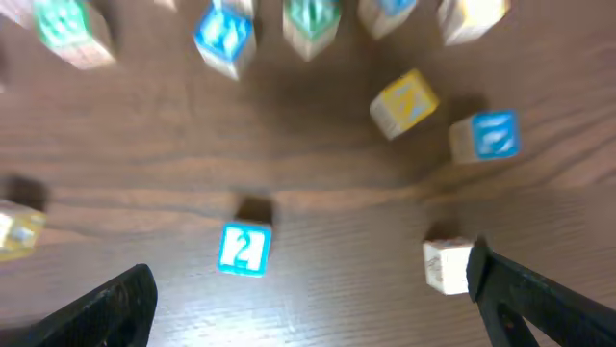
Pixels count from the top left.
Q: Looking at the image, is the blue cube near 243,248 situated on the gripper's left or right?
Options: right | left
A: left
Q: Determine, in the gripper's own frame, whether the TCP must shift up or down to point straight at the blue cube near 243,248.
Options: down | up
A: down
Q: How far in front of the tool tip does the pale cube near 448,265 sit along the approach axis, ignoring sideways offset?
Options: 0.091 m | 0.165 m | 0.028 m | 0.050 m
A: 0.091 m
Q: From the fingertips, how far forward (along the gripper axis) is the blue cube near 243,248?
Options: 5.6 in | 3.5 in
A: 3.5 in
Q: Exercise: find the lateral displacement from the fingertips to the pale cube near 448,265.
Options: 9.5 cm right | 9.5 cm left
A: 9.5 cm right
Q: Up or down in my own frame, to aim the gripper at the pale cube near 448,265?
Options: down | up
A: down
